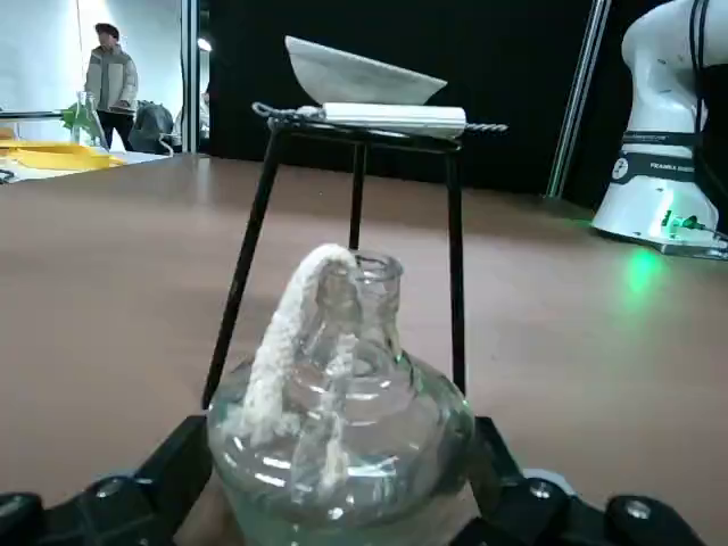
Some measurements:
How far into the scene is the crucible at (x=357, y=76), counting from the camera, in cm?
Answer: About 16.2 cm
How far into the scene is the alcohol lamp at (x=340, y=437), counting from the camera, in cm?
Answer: About 11.4 cm
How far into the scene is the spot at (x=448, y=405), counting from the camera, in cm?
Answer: About 13.3 cm
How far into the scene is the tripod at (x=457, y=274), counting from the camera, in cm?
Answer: About 18.9 cm
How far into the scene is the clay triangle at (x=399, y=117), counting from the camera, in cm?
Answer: About 15.8 cm
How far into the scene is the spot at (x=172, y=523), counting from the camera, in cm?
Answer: About 11.2 cm
